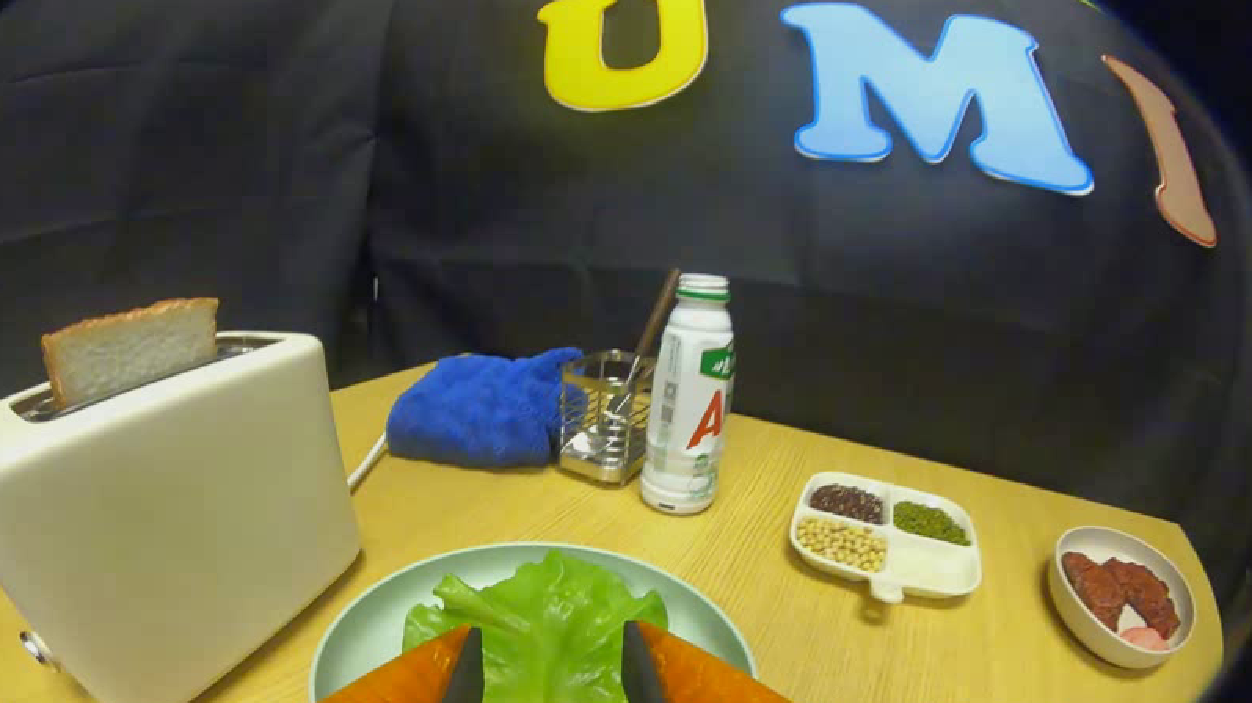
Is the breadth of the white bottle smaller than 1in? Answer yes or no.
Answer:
no
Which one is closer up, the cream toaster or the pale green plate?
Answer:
the cream toaster
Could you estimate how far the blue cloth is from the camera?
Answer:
18.0in
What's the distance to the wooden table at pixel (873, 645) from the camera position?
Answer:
8.7in
